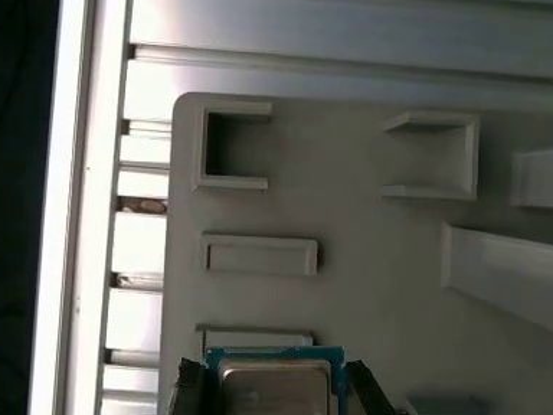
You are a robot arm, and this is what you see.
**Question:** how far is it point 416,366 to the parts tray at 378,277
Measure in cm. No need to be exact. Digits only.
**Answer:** 5

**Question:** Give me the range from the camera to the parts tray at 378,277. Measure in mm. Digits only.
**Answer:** 297

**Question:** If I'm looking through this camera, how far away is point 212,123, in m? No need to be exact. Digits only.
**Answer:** 0.28

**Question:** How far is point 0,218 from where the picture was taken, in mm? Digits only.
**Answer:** 1094

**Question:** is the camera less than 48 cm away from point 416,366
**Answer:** yes

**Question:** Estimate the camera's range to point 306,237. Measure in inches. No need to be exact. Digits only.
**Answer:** 12

